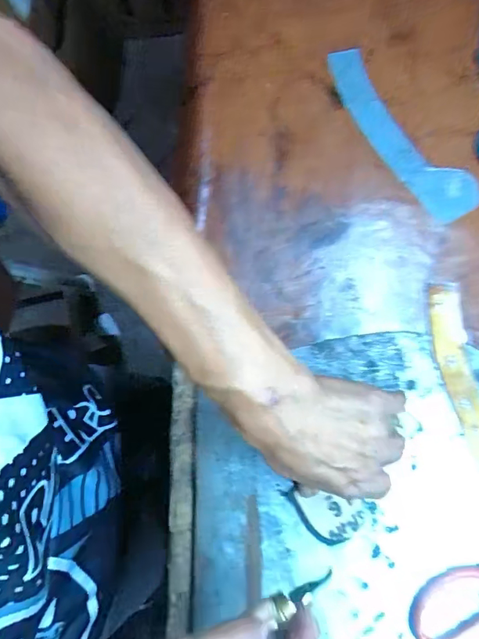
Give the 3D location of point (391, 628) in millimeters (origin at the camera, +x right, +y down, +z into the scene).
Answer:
(119, 241, 372)

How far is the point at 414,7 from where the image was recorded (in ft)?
1.542

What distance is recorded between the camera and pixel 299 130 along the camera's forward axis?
0.445m

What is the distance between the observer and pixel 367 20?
462 millimetres

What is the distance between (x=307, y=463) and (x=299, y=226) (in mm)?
221

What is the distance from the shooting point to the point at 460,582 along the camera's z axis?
1.256ft

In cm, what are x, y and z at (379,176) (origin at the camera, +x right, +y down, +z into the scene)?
(13.2, -13.5, 43.5)

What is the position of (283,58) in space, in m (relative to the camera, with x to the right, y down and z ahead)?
(0.044, -0.262, 0.458)

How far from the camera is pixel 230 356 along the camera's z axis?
0.256m

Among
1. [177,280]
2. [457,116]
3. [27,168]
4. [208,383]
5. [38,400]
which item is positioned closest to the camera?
[27,168]

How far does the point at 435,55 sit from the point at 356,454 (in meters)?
0.404

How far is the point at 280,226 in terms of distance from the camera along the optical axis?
423 millimetres

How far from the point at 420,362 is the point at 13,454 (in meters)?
0.326

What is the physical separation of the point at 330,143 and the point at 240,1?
17.6 cm

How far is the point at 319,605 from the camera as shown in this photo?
37.6cm

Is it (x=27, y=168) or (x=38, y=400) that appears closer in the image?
(x=27, y=168)

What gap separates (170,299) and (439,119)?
36.4cm

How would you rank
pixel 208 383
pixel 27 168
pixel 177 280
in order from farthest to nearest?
1. pixel 208 383
2. pixel 177 280
3. pixel 27 168

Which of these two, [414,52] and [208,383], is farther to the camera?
[414,52]

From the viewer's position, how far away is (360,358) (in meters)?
0.412

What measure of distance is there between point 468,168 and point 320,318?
0.204 metres

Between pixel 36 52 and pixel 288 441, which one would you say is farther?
pixel 288 441

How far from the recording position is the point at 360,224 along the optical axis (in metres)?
0.430
